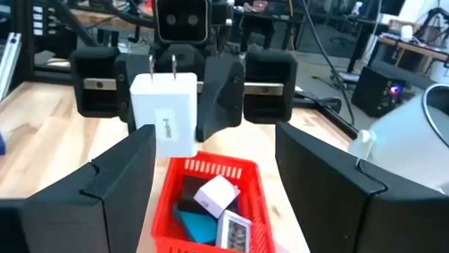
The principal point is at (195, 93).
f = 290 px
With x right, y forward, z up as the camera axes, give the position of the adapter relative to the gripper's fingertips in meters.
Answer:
(-0.026, 0.054, 0.005)
